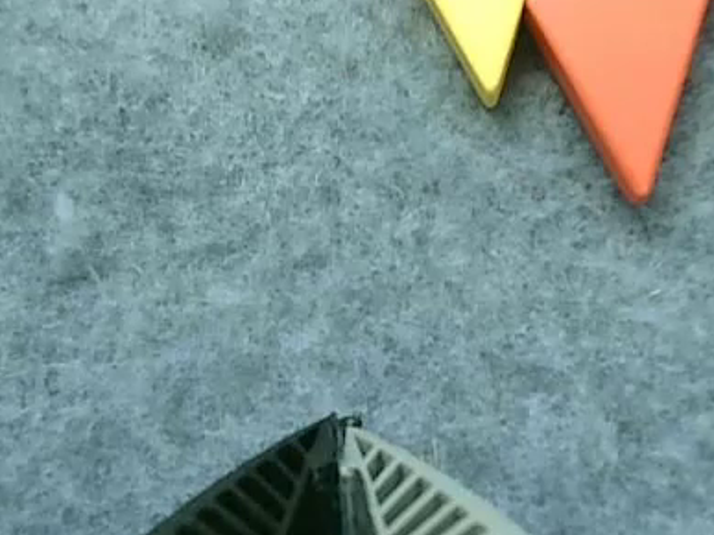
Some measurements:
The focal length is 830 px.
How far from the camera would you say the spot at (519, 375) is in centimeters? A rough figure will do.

13 centimetres

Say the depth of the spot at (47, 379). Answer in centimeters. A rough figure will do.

14 centimetres

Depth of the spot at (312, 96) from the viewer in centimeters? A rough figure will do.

14 centimetres

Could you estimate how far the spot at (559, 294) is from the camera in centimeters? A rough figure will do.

13 centimetres

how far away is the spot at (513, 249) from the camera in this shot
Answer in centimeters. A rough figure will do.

13 centimetres

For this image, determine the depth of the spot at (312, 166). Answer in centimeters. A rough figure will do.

14 centimetres

